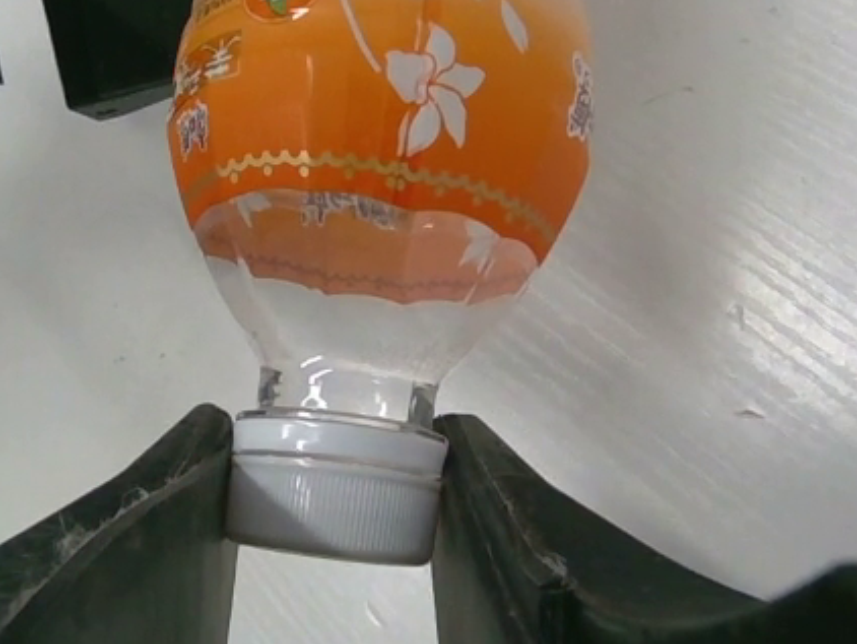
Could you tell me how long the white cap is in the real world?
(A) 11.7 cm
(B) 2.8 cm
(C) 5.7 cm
B
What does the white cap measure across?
1.8 cm.
